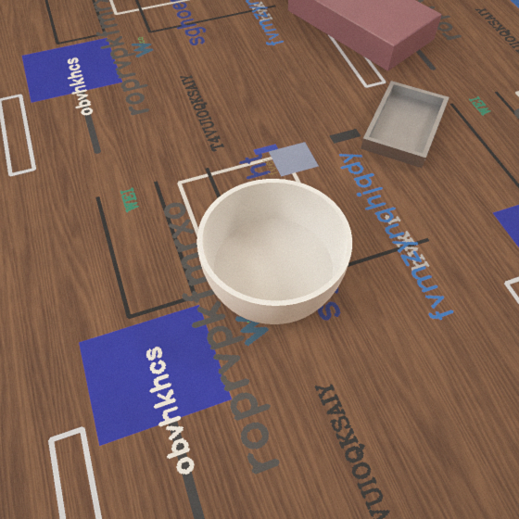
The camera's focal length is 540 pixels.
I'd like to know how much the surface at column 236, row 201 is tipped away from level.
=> 86°
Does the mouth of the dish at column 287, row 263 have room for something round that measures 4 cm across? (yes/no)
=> yes
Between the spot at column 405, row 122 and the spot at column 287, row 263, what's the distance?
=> 17 cm
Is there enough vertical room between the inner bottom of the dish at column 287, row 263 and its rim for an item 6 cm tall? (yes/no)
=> no
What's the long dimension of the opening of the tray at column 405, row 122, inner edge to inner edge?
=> 7 cm
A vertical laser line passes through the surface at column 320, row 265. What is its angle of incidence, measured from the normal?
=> 0°
